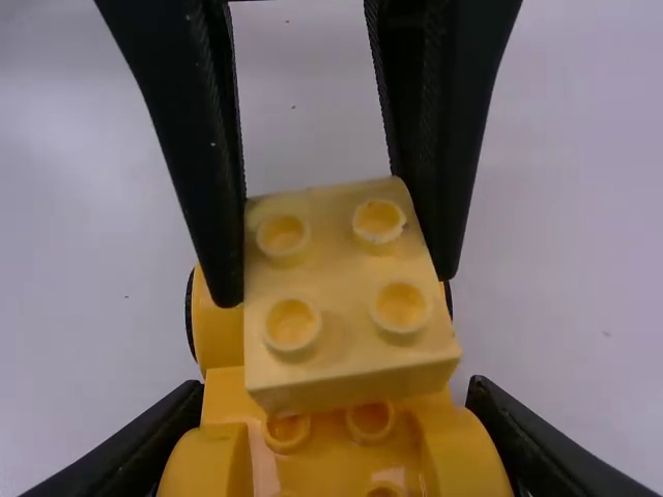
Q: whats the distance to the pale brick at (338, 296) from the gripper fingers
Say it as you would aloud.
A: Four centimetres.
